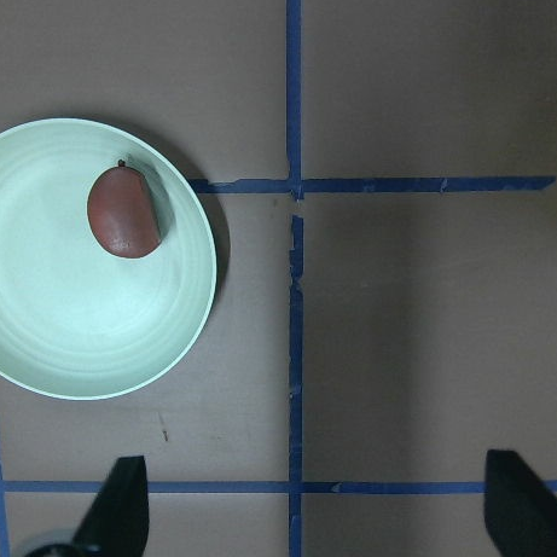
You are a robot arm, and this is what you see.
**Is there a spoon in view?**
No, there isn't.

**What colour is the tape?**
The tape is blue.

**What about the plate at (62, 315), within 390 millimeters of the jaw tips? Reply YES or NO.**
YES

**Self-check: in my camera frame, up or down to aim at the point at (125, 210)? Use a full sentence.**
Pointing the TCP at the point at (125, 210) means moving it in the image up.

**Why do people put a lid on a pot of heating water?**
A lid keeps the heat in, so the water boils sooner.

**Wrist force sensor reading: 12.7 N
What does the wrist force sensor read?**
The wrist force sensor reads 12.7 N.

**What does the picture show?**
A round dish holding a single rounded object with a flat side sits on a surface marked with a grid of tape, with dark gripper fingers at the bottom edges.

